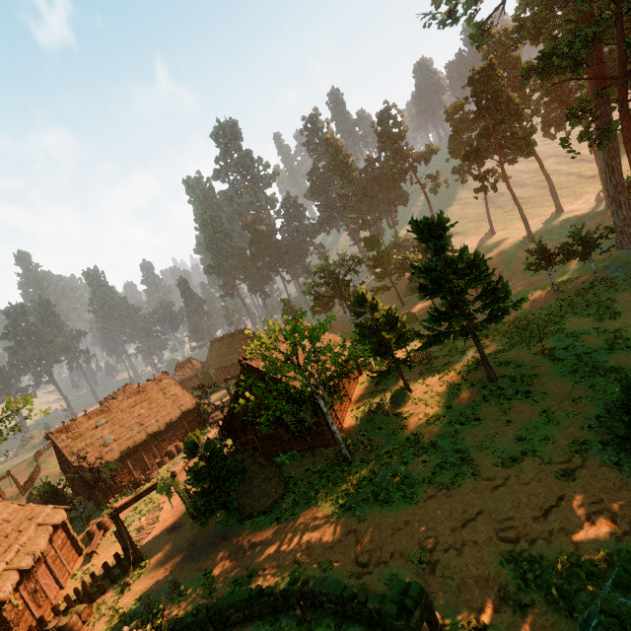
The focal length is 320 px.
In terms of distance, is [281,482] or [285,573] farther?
[281,482]

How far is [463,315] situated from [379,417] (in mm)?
9518

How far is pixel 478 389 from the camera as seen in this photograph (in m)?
20.2

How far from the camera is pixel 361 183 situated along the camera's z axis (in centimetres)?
6831

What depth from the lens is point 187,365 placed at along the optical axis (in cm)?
6412

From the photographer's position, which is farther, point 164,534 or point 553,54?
point 553,54

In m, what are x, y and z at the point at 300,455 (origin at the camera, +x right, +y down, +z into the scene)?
(-1.10, 10.10, 22.67)

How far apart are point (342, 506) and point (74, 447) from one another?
28.1 m

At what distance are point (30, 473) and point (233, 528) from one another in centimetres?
5268

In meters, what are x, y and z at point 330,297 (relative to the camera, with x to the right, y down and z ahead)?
(2.38, -2.84, 49.16)

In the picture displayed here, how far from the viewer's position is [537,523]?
11.6 m

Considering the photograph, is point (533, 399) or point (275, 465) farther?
point (275, 465)

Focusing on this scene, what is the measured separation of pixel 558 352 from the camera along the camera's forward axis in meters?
20.0

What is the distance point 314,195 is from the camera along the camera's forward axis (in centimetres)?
7481

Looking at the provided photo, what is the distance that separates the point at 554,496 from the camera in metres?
12.2

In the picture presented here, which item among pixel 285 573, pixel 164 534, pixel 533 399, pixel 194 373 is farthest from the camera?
pixel 194 373

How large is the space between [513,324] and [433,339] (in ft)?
43.6

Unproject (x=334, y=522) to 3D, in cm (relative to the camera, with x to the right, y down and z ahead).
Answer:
(97, 1043, 1594)

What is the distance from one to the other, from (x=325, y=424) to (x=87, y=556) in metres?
18.9

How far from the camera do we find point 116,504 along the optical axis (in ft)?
91.8

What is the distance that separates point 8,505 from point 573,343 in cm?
3856

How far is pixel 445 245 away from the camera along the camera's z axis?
17.7 metres

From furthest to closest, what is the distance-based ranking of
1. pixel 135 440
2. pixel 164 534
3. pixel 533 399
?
pixel 135 440 > pixel 164 534 > pixel 533 399
